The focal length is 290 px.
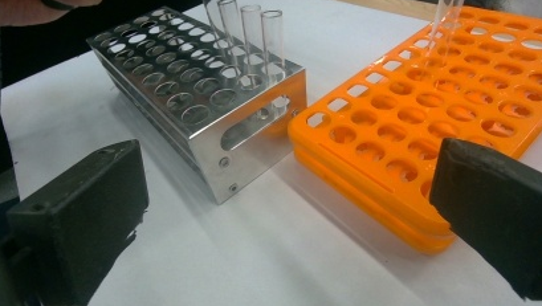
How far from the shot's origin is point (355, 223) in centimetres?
20.3

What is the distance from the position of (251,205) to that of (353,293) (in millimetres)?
93

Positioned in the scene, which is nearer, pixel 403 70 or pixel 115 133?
pixel 403 70

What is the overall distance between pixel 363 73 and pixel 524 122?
11.0cm

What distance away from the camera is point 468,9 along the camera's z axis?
286mm

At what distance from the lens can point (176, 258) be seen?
0.664 ft

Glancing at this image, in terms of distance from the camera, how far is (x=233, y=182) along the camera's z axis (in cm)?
22.5

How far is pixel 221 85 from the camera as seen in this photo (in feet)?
0.691

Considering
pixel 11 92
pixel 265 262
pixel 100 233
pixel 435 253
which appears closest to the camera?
pixel 100 233

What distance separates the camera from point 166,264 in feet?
0.658

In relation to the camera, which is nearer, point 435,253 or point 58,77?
point 435,253

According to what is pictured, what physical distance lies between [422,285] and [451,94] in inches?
5.19

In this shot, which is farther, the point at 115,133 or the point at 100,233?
the point at 115,133

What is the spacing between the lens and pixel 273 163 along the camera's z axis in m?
0.248

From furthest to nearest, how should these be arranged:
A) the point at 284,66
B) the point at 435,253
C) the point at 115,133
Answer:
1. the point at 115,133
2. the point at 284,66
3. the point at 435,253

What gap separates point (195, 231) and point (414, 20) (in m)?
0.388

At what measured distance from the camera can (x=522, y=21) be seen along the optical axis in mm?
257

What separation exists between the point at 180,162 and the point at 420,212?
201 mm

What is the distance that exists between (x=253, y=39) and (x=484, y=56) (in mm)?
185

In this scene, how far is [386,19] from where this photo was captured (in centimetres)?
40.3

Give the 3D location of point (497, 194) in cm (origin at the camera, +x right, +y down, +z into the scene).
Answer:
(5.2, 0.9, 6.6)

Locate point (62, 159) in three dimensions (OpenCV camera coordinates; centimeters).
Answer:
(-21.5, 0.7, 29.3)

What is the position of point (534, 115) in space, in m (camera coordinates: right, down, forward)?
(0.166, -0.023, 0.182)
